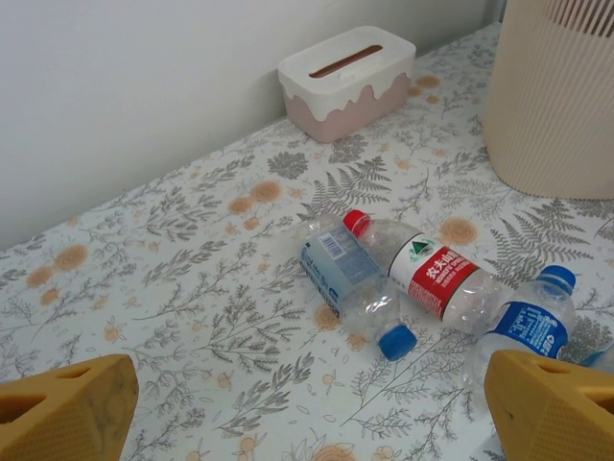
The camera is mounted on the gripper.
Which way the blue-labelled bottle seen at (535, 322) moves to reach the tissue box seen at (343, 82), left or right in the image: left.
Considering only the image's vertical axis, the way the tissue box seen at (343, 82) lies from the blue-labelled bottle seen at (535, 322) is up.
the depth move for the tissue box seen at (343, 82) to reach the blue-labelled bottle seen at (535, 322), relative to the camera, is closer
